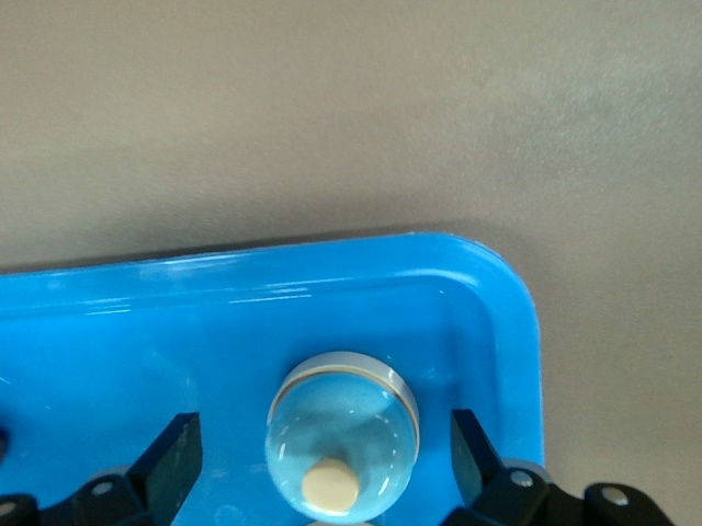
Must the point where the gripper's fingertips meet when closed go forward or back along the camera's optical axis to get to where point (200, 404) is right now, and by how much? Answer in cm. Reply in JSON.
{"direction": "forward", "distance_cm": 3.1}

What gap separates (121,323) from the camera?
0.625 feet

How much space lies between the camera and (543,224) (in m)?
0.165

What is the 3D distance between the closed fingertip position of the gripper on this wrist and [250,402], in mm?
46

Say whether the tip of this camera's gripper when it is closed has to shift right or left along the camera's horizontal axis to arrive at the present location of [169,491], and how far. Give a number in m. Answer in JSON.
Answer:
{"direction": "left", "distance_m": 0.043}

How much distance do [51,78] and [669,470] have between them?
0.310m

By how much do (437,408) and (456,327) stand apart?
0.038 meters

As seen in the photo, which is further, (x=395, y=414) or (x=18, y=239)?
(x=18, y=239)

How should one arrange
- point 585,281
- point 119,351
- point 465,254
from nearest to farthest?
1. point 465,254
2. point 585,281
3. point 119,351

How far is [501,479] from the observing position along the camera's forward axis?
104 mm

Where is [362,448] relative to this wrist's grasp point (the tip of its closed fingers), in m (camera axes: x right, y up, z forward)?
(0.014, -0.004, -0.017)

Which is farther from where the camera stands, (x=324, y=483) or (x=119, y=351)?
(x=119, y=351)

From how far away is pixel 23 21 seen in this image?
17.5cm

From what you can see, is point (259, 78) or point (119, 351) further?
point (119, 351)

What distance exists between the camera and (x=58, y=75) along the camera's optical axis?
0.582 ft

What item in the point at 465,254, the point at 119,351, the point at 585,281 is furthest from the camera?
the point at 119,351

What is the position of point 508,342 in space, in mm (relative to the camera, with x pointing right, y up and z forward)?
(52, -26, 142)

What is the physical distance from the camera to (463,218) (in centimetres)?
16.8

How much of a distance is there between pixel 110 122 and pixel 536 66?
0.567ft

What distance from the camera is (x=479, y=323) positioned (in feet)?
0.515

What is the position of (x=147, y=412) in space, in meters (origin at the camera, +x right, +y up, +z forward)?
(-0.097, -0.070, 0.199)

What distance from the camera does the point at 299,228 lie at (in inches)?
6.97

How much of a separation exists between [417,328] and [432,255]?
0.148 ft

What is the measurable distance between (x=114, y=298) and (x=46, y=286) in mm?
28

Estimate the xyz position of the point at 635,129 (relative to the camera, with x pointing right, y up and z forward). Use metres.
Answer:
(0.104, 0.050, 0.155)

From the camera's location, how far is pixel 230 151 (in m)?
0.175

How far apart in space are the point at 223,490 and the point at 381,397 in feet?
0.349
